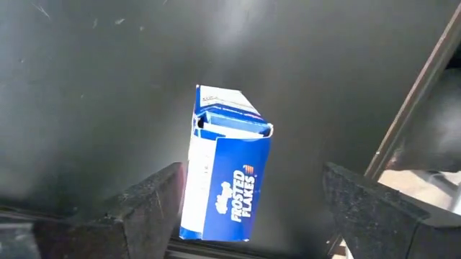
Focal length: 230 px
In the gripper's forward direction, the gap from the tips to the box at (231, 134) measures 0.9cm.
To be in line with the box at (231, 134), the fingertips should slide 1.1cm left.
